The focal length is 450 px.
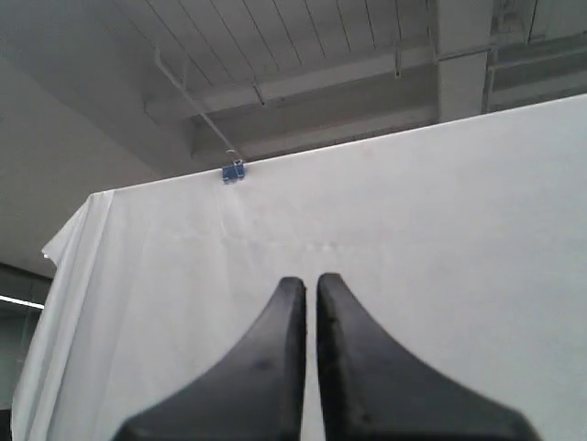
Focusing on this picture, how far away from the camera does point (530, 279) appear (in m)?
0.730

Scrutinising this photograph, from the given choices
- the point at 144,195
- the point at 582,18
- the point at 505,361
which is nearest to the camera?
the point at 505,361

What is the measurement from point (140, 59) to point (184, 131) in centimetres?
105.2

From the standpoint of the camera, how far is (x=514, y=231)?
77.5cm

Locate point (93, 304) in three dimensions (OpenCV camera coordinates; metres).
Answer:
(-0.429, 0.221, 0.980)

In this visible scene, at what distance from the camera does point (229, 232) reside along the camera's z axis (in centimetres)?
96.1

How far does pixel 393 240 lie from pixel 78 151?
3.405 meters

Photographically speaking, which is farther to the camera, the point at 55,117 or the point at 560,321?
the point at 55,117

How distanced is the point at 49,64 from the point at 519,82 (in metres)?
3.182

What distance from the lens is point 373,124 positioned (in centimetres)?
380.8

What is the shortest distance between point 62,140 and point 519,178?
345.2 cm

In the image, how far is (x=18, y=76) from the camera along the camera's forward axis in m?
2.920

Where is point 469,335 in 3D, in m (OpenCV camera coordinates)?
(0.278, 0.212, 0.719)

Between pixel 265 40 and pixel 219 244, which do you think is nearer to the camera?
pixel 219 244

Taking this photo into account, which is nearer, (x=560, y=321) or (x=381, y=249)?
(x=560, y=321)

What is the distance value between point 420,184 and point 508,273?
22.6cm

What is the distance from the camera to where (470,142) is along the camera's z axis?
34.80 inches

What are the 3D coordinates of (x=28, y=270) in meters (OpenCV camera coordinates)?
(-2.726, 0.713, 4.717)

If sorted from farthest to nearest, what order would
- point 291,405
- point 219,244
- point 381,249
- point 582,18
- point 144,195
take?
1. point 582,18
2. point 144,195
3. point 219,244
4. point 381,249
5. point 291,405

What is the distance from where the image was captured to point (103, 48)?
10.343 feet

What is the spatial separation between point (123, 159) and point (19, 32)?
139.3 centimetres

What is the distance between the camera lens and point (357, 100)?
390.3 centimetres

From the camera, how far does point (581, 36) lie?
279.1 cm
